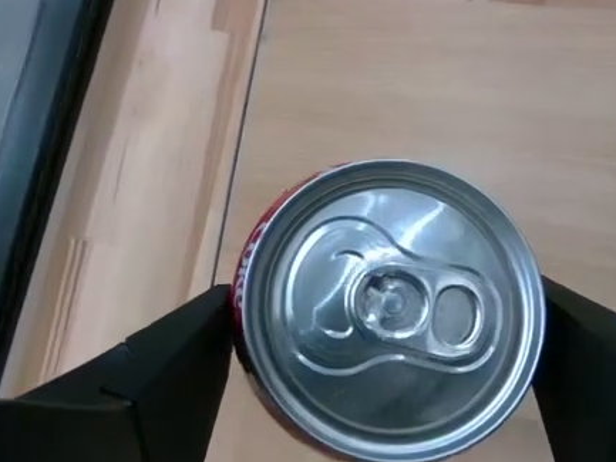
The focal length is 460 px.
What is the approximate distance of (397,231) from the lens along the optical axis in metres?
0.092

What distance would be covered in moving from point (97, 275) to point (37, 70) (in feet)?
0.453

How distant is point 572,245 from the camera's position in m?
0.205

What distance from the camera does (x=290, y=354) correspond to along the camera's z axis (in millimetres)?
87

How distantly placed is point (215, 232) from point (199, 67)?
10.9 cm

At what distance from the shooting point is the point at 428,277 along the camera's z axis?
8.8 cm

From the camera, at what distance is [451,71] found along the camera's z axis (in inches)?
8.96

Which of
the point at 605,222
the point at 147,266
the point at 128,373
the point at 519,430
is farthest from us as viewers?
the point at 147,266

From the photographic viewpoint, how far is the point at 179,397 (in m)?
0.076

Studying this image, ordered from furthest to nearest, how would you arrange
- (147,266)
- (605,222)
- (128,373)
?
1. (147,266)
2. (605,222)
3. (128,373)

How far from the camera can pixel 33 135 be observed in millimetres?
281

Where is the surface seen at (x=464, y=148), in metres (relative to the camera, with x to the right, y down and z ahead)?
(0.075, -0.040, 0.219)

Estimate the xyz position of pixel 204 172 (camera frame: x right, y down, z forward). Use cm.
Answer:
(-6.3, -3.5, 27.8)

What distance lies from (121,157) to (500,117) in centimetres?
21.8

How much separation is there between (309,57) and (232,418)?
0.195 metres

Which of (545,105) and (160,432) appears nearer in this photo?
(160,432)

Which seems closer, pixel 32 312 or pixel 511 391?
pixel 511 391

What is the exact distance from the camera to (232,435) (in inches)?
9.65

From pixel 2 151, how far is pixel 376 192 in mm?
282

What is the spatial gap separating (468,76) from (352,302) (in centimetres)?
18.0

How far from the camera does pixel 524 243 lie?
89 mm

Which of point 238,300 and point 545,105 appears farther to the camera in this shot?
point 545,105

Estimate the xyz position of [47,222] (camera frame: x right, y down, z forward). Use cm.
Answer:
(-15.8, -0.5, 28.0)
